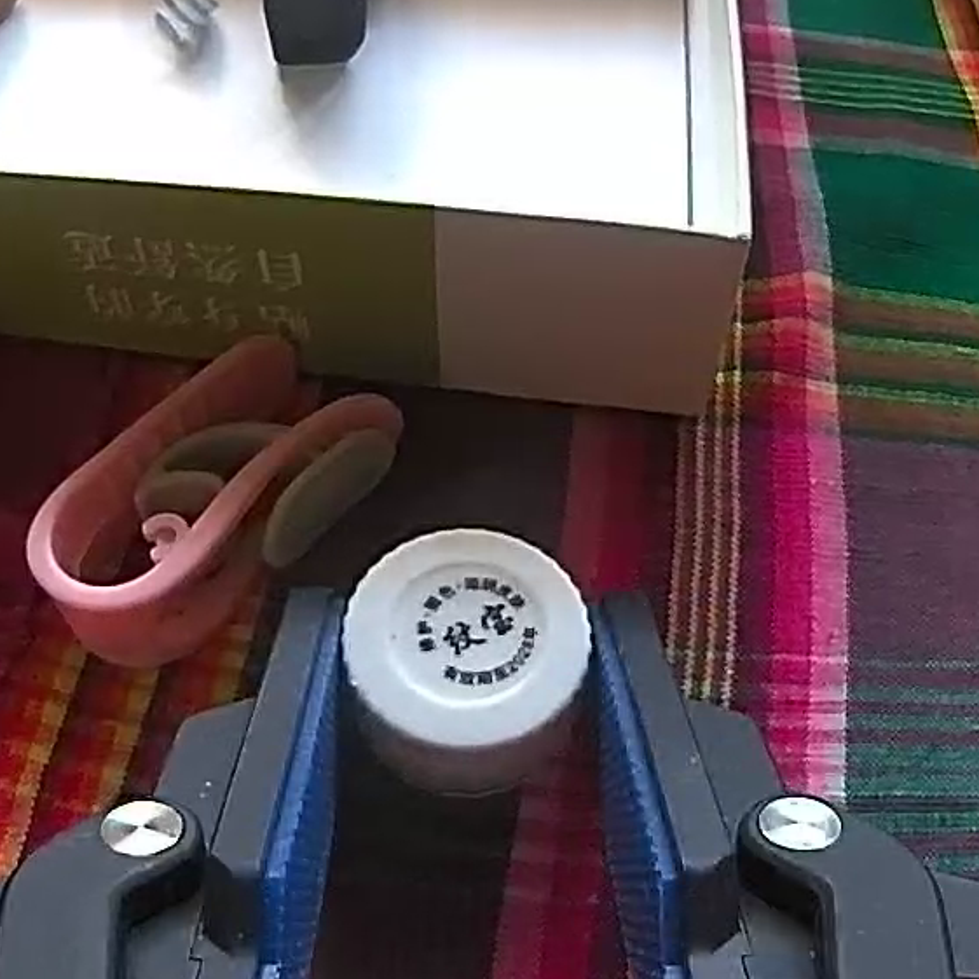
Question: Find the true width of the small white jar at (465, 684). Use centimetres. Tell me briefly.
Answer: The width across the small white jar at (465, 684) works out to 2.6 cm.

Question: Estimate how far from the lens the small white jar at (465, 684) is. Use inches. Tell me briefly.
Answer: The camera sees the small white jar at (465, 684) at a depth of 4.3 in.

